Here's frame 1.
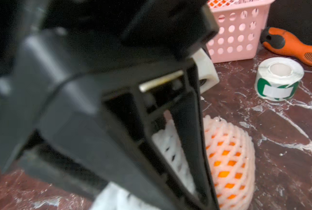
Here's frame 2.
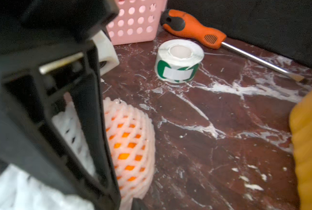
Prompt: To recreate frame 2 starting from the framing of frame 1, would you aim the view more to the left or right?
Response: Right

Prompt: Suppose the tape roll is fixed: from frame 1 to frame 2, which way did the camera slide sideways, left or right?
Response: Right

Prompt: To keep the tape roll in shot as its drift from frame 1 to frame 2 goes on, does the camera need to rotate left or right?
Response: Left

